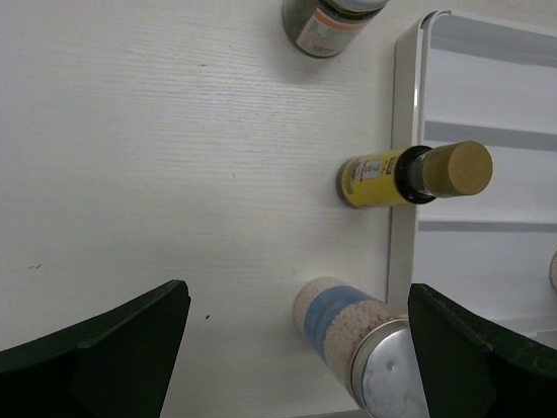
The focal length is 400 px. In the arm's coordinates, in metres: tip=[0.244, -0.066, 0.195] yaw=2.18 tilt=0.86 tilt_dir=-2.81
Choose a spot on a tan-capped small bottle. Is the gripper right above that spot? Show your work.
Tan-capped small bottle: at (417, 174)
Going straight down, the gripper lands at: (237, 252)
Gap right in the picture ≈ 0.088 m
Gap up in the picture ≈ 0.052 m
Picture right, in the arm's axes = (cos(yaw), sin(yaw)) = (cos(2.18), sin(2.18)) = (-0.572, 0.820)
Picture up, in the arm's axes = (-sin(yaw), cos(yaw)) = (-0.820, -0.572)
Move = gap right × picture right + gap up × picture up = 0.088 × (-0.572, 0.820) + 0.052 × (-0.820, -0.572) = (-0.093, 0.042) m
Goal = tip + move = (0.244, -0.066) + (-0.093, 0.042) = (0.151, -0.024) m
Distance to move = √((-0.093)² + 0.042²) = 0.102 m
Lined up (within 0.02 m)? 0.102 ≥ 0.02, so no
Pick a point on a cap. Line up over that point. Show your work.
Cap: at (386, 379)
Going straight down, the gripper lands at: (237, 252)
Gap right in the picture ≈ 0.057 m
Gap up in the picture ≈ -0.054 m
Picture right, in the arm's axes = (cos(yaw), sin(yaw)) = (cos(2.18), sin(2.18)) = (-0.572, 0.820)
Picture up, in the arm's axes = (-sin(yaw), cos(yaw)) = (-0.820, -0.572)
Move = gap right × picture right + gap up × picture up = 0.057 × (-0.572, 0.820) + (-0.054) × (-0.820, -0.572) = (0.012, 0.078) m
Goal = tip + move = (0.244, -0.066) + (0.012, 0.078) = (0.256, 0.012) m
Distance to move = √(0.012² + 0.078²) = 0.079 m
Lined up before the move (within 0.02 m)? 0.079 ≥ 0.02, so no
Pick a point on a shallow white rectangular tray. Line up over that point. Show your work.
Shallow white rectangular tray: at (548, 96)
Going straight down, the gripper lands at: (237, 252)
Gap right in the picture ≈ 0.301 m
Gap up in the picture ≈ 0.146 m
Picture right, in the arm's axes = (cos(yaw), sin(yaw)) = (cos(2.18), sin(2.18)) = (-0.572, 0.820)
Picture up, in the arm's axes = (-sin(yaw), cos(yaw)) = (-0.820, -0.572)
Move = gap right × picture right + gap up × picture up = 0.301 × (-0.572, 0.820) + 0.146 × (-0.820, -0.572) = (-0.292, 0.163) m
Goal = tip + move = (0.244, -0.066) + (-0.292, 0.163) = (-0.048, 0.097) m
Distance to move = √((-0.292)² + 0.163²) = 0.334 m
Lined up before the move (within 0.02 m)? 0.334 ≥ 0.02, so no
